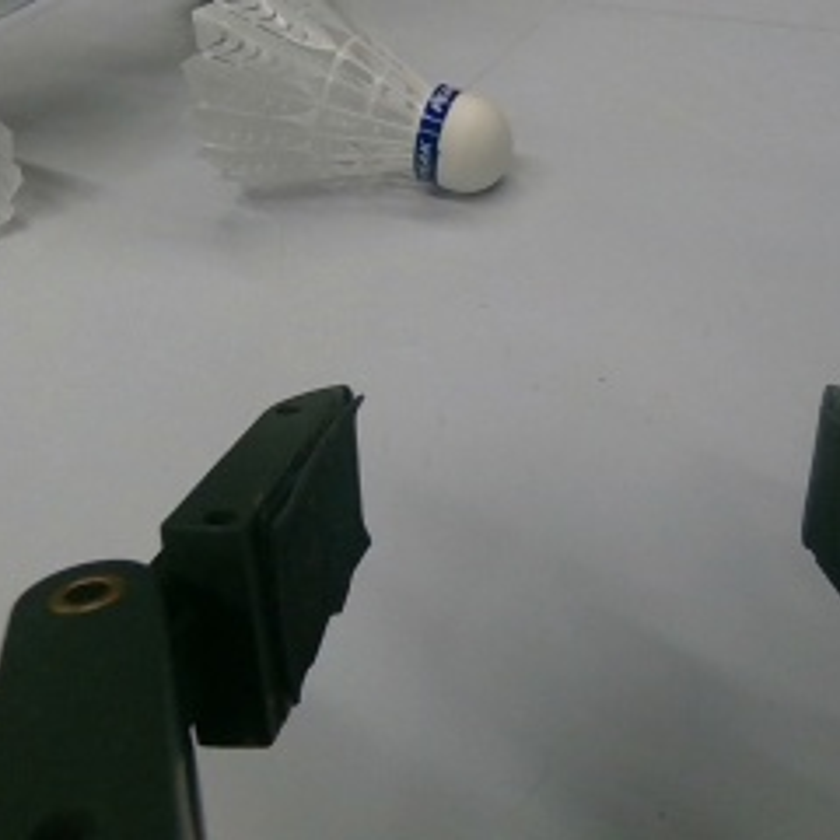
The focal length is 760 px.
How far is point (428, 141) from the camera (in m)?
0.199
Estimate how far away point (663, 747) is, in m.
0.116
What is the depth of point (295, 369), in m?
0.178
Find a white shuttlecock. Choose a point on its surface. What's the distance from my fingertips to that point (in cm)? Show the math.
Where the fingertips would meet: at (584, 464), depth: about 11.2 cm
White shuttlecock: at (316, 113), depth: about 19.5 cm
Ahead = object depth - fingertip depth = 19.5 - 11.2 = 8.3 cm
Right of the fingertips: about -6.2 cm
Down from the fingertips: about -8.5 cm
Distance = sqrt(ahead^2 + right^2 + down^2) = sqrt(8.3^2 + (-6.2)^2 + (-8.5)^2) = 13.4 cm
